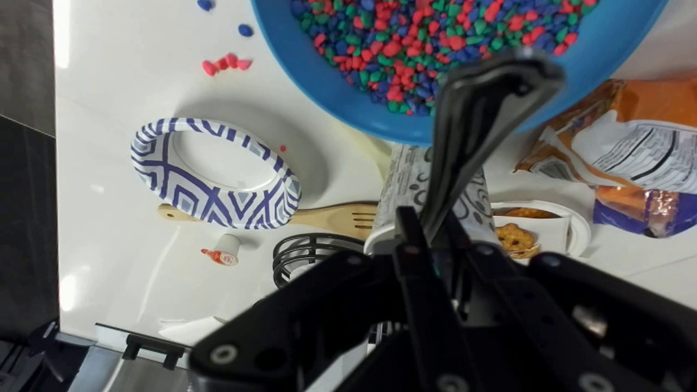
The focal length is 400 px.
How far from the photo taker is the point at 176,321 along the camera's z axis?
843mm

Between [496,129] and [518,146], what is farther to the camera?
[518,146]

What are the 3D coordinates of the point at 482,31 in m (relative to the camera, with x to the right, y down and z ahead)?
(0.069, -0.088, 0.211)

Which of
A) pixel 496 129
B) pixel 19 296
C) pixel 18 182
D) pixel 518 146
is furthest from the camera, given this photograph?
pixel 19 296

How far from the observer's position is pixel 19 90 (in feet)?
5.163

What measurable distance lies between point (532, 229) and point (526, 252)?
3.6 centimetres

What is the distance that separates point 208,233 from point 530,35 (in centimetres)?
43.2

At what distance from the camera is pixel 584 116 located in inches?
9.40

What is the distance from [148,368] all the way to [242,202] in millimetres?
1007

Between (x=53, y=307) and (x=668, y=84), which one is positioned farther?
(x=53, y=307)

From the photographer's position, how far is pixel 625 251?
416mm

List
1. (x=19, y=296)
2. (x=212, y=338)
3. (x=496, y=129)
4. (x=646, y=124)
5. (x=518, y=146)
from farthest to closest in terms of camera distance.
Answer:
(x=19, y=296) > (x=518, y=146) > (x=646, y=124) > (x=496, y=129) > (x=212, y=338)

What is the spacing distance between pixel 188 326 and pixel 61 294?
0.254 meters

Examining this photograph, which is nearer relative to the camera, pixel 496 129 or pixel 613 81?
pixel 496 129

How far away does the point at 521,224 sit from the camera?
379mm

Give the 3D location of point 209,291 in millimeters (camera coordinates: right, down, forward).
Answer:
(-239, 158, 675)

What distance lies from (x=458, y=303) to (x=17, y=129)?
7.269 ft

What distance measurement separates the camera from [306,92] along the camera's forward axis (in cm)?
22.2

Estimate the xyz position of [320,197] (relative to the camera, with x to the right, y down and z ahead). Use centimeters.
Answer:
(-3.3, 0.0, 41.5)

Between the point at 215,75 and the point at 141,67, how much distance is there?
0.060m

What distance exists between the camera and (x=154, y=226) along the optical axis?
0.519 m

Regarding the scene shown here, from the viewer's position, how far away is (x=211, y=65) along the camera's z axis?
0.300 meters

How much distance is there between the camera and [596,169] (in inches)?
10.19
